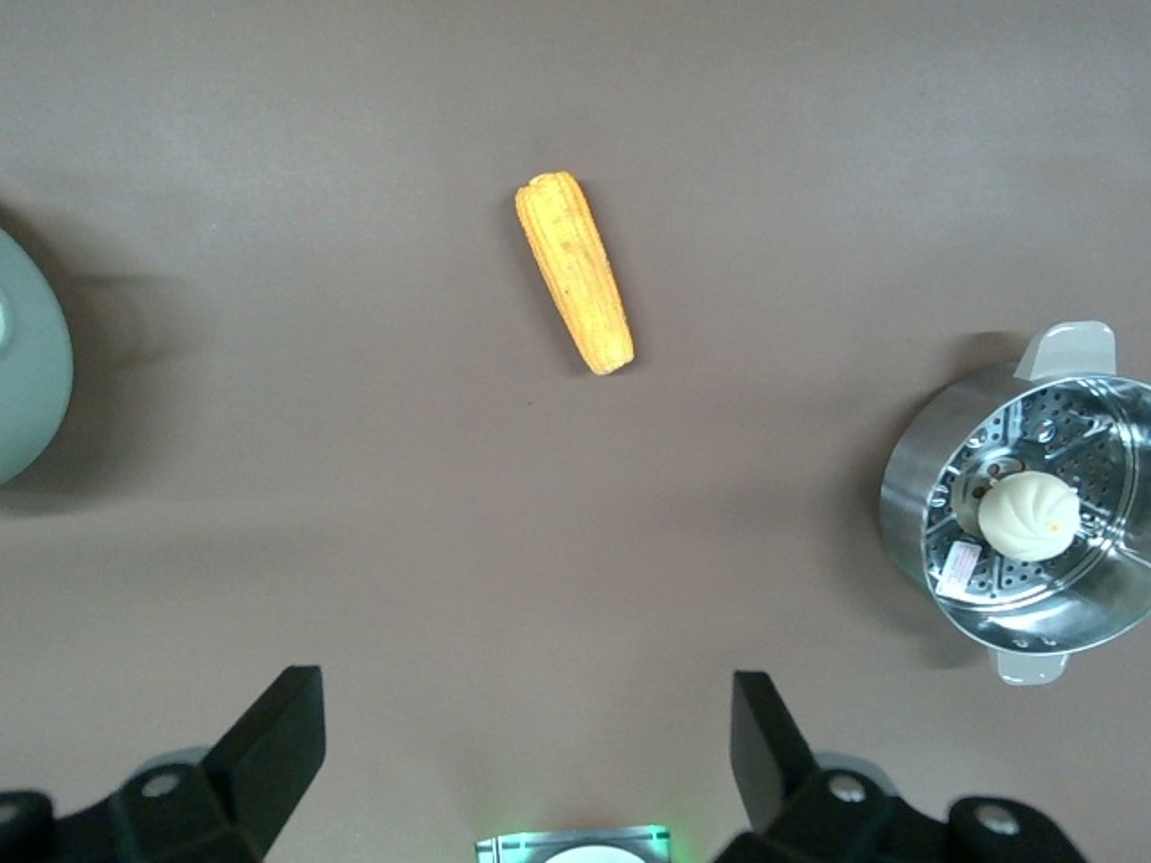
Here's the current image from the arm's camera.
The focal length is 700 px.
How far from the camera would you say the corn located at (553, 211) is?
A. 1956 mm B. 991 mm C. 502 mm
C
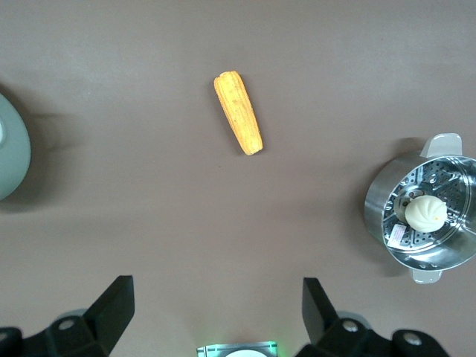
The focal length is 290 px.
How far from the camera would you say the corn located at (230, 89) is?
A. 319 mm B. 203 mm C. 502 mm D. 790 mm
C
